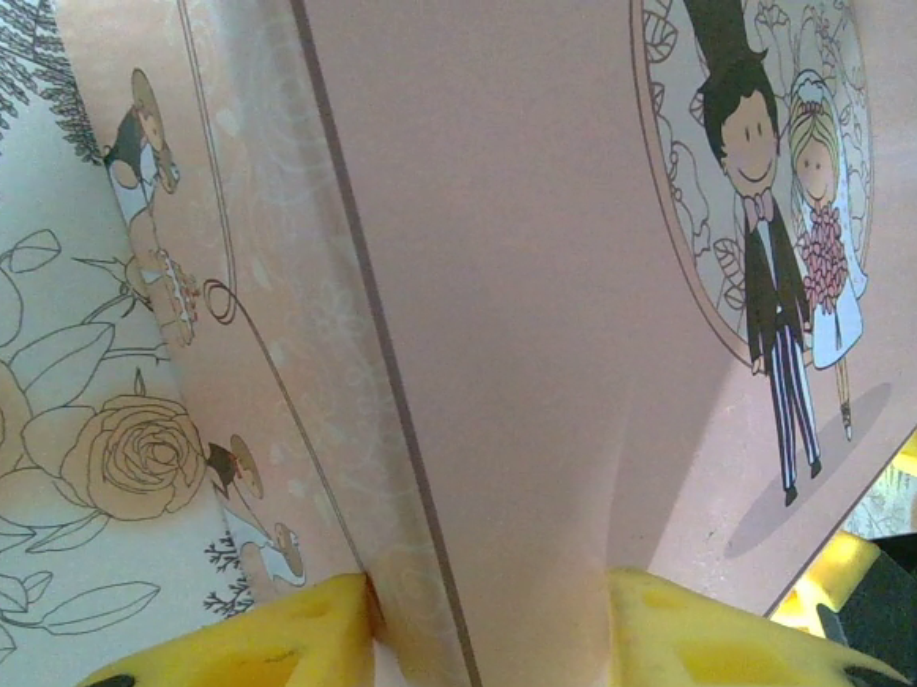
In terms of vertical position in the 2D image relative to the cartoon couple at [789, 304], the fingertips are further down.
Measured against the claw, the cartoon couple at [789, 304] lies right.
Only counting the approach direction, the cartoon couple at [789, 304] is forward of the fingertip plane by 5.5 cm.
